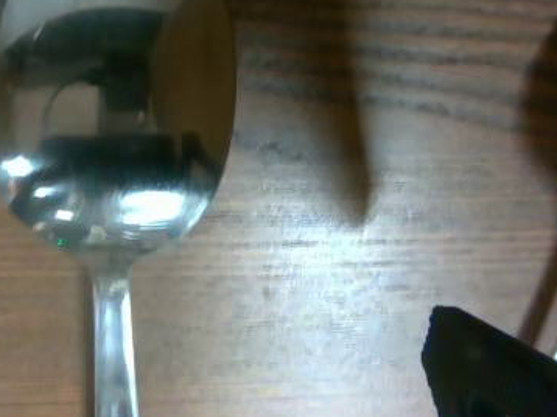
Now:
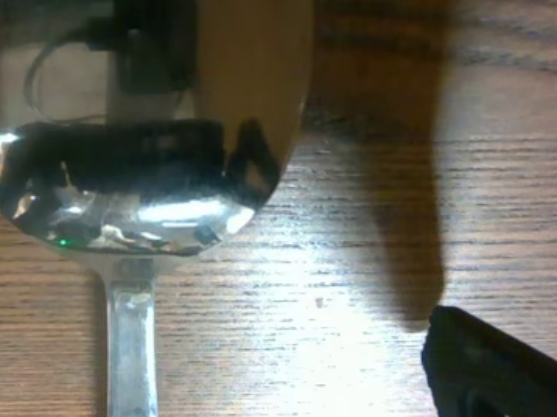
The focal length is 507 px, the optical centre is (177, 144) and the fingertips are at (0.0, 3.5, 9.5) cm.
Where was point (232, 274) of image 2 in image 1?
[194, 269]
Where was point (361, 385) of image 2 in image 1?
[307, 363]
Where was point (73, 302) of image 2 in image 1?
[67, 294]
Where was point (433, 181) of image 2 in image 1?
[347, 192]
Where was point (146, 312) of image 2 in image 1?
[125, 297]
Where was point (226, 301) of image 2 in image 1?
[191, 291]
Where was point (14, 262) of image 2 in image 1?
[19, 261]
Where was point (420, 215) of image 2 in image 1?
[341, 219]
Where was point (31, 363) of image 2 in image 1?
[32, 347]
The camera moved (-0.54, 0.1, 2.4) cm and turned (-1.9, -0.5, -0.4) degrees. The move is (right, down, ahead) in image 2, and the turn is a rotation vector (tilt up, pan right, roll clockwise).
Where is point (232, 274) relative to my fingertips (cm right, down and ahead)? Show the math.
In image 1: (194, 269)
Lens distortion: small
With the camera's turn undone = (194, 269) rotated by (1.9, 0.5, 0.4) degrees = (197, 251)
Parallax in x = 197 - 232 = -35 px
Pixels from centre = 197 - 177 = 20 px
Depth = (focal length * move right - pixels from centre * move ahead) / parallax = (507 * (-0.54) - 20 * 2.4) / (-35) = (-273.78 - 48) / (-35) = -321.78 / (-35) = 9.2 cm
Right of the camera = (x - centre x) * depth / focal length = (232 - 177) * 9.2 / 507 = 1.0 cm
Down from the camera = (y - centre y) * depth / focal length = (274 - 144) * 9.2 / 507 = 2.4 cm
Offset = (right, down, depth) - fingertips = (1.0, 2.4, 9.2) - (0.0, 3.5, 9.5) = (1.0, -1.1, -0.3) cm
If I closed now, would that point be between the fingertips? maybe
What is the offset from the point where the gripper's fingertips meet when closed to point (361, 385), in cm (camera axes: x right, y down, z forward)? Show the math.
In image 1: (307, 363)
Lens distortion: small
With the camera's turn undone = (307, 363) rotated by (1.9, 0.5, 0.4) degrees = (308, 345)
Parallax in x = 308 - 361 = -53 px
Pixels from centre = 308 - 177 = 131 px
Depth = (focal length * move right - pixels from centre * move ahead) / parallax = (507 * (-0.54) - 131 * 2.4) / (-53) = (-273.78 - 314.4) / (-53) = -588.18 / (-53) = 11.1 cm
Right of the camera = (x - centre x) * depth / focal length = (361 - 177) * 11.1 / 507 = 4.0 cm
Down from the camera = (y - centre y) * depth / focal length = (385 - 144) * 11.1 / 507 = 5.3 cm
Offset = (right, down, depth) - fingertips = (4.0, 5.3, 11.1) - (0.0, 3.5, 9.5) = (4.0, 1.8, 1.6) cm
If I closed now, would that point be between the fingertips? no
